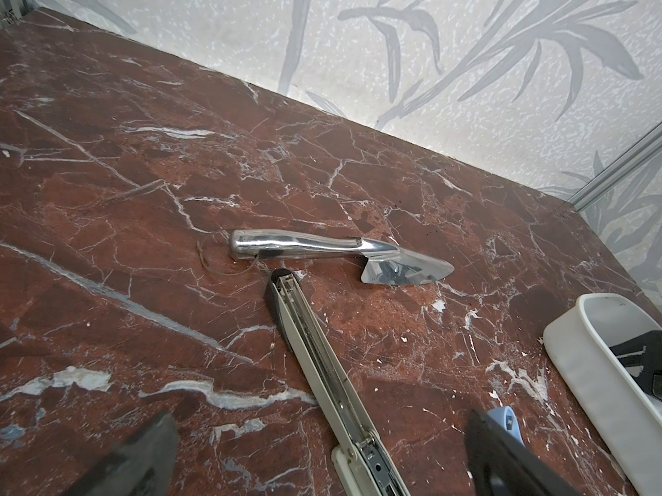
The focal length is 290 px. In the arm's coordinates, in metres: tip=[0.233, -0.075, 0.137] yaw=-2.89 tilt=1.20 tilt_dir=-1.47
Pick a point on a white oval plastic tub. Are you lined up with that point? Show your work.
White oval plastic tub: at (659, 480)
Spot straight below the gripper: (240, 481)
Error right in the picture ≈ 0.390 m
Error up in the picture ≈ 0.006 m
Picture right, in the arm's axes = (cos(yaw), sin(yaw)) = (cos(-2.89), sin(-2.89)) = (-0.969, -0.249)
Picture up, in the arm's axes = (-sin(yaw), cos(yaw)) = (0.249, -0.969)
Move = error right × picture right + error up × picture up = 0.390 × (-0.969, -0.249) + 0.006 × (0.249, -0.969) = (-0.376, -0.103) m
New position = tip + move = (0.233, -0.075) + (-0.376, -0.103) = (-0.143, -0.178) m
Length of the move = √((-0.376)² + (-0.103)²) = 0.390 m
Lined up (within 0.02 m)? 0.390 ≥ 0.02, so no
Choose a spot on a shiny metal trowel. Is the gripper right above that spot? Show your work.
Shiny metal trowel: at (397, 266)
Spot straight below the gripper: (240, 481)
Error right in the picture ≈ 0.145 m
Error up in the picture ≈ 0.193 m
Picture right, in the arm's axes = (cos(yaw), sin(yaw)) = (cos(-2.89), sin(-2.89)) = (-0.969, -0.249)
Picture up, in the arm's axes = (-sin(yaw), cos(yaw)) = (0.249, -0.969)
Move = error right × picture right + error up × picture up = 0.145 × (-0.969, -0.249) + 0.193 × (0.249, -0.969) = (-0.092, -0.223) m
New position = tip + move = (0.233, -0.075) + (-0.092, -0.223) = (0.141, -0.298) m
Length of the move = √((-0.092)² + (-0.223)²) = 0.241 m
Lined up (within 0.02 m)? 0.241 ≥ 0.02, so no
